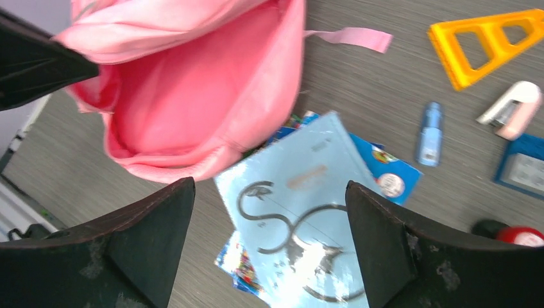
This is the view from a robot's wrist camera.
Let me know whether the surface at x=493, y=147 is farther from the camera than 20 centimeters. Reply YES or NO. YES.
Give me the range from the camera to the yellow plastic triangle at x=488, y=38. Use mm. 357 millimeters.
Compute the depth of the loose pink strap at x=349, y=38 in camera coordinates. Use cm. 41.0 centimeters.
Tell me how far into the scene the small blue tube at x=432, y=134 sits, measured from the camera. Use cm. 35.1 centimeters.
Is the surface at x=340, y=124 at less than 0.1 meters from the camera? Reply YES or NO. NO.
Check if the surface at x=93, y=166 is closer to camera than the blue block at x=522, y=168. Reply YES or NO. NO.
